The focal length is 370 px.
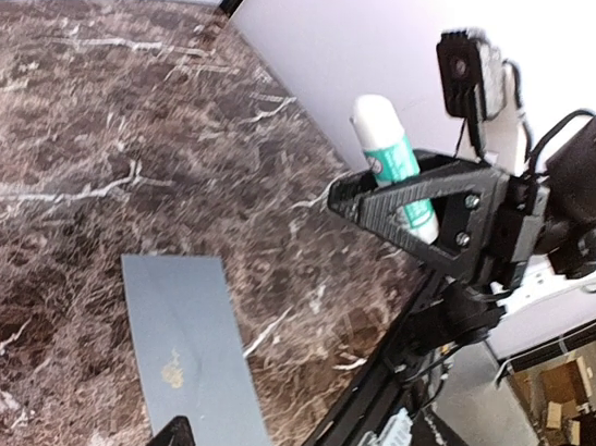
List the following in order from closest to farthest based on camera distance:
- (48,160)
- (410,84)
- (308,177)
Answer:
(48,160), (308,177), (410,84)

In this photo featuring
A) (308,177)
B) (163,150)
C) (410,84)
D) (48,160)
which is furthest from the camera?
(410,84)

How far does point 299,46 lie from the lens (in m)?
0.73

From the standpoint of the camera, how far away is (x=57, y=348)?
24.5cm

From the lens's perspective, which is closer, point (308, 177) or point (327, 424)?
point (327, 424)

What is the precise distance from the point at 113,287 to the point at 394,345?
37.2 centimetres

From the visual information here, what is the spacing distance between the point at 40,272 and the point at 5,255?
0.118 ft

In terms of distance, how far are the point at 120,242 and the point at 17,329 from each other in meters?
0.13

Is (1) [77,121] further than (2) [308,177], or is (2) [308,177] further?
(2) [308,177]

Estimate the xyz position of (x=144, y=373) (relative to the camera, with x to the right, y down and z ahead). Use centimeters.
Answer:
(-13.0, 12.7, 28.1)

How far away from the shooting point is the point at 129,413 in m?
0.26

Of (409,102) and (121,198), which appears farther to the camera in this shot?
(409,102)

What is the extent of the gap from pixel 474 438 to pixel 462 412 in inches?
2.23

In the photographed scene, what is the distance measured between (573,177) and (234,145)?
417mm

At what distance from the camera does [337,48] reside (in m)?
0.69

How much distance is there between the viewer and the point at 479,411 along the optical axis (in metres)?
0.56

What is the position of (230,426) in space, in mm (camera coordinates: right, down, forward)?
(-62, 186, 302)

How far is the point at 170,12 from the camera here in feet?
1.94

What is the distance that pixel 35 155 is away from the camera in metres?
0.31

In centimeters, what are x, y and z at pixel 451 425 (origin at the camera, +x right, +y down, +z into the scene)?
(24.1, 31.4, 49.0)

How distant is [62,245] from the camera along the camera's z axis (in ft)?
0.95

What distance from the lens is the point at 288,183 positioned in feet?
1.78

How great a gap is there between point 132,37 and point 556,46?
67.7cm
